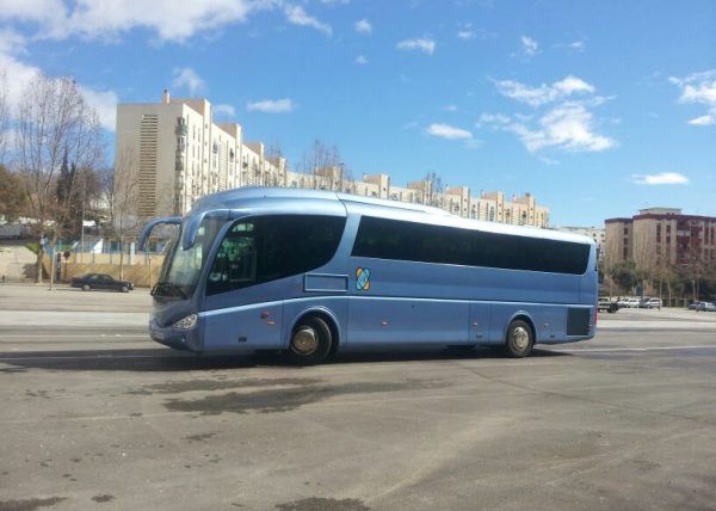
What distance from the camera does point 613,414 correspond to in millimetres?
8656

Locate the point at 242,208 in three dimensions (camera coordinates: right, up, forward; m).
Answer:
(-2.01, 0.82, 11.17)

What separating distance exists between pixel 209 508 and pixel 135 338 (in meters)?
12.3

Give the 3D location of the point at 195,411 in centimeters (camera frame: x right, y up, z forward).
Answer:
(-197, -189, 775)

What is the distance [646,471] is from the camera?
6.07 m

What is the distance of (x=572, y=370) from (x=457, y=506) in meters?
9.07

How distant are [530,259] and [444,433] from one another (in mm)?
8778

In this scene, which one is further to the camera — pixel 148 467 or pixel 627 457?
pixel 627 457

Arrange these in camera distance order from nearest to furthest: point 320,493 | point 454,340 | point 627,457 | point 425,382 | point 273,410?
point 320,493 → point 627,457 → point 273,410 → point 425,382 → point 454,340

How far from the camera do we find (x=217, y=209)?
11148 millimetres

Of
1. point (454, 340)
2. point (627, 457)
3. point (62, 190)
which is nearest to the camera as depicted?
point (627, 457)

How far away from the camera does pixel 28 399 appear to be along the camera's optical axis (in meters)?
7.95

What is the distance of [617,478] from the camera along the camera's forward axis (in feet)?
19.0

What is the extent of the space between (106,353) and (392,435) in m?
7.57

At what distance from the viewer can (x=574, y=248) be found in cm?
1608

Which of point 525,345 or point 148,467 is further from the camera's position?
point 525,345

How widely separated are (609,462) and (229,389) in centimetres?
525

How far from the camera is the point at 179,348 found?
1075cm

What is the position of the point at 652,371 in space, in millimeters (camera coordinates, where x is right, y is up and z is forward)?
(6217, -2459, 13539)

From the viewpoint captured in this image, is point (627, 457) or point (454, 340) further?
point (454, 340)

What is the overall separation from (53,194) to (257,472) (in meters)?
58.6

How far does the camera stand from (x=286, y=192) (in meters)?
11.9

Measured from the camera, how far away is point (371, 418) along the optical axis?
7820mm
